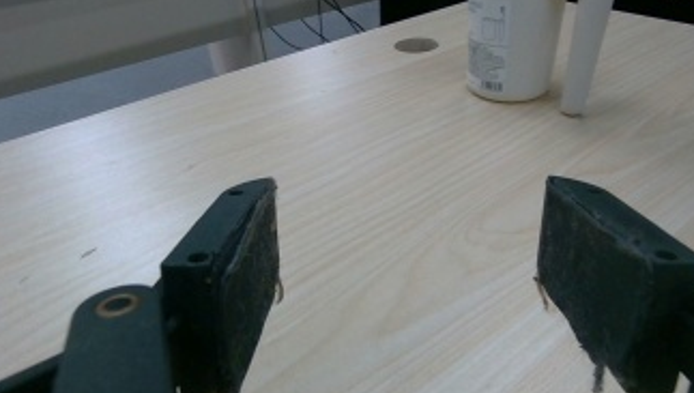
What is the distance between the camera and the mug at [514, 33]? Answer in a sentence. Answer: From the viewpoint of this photo, the mug at [514, 33] is 0.329 m away.
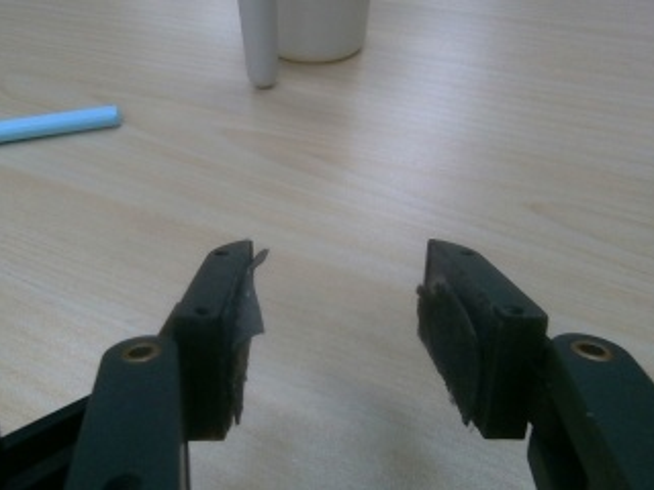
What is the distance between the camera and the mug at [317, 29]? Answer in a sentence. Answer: From the viewpoint of this photo, the mug at [317, 29] is 0.256 m away.
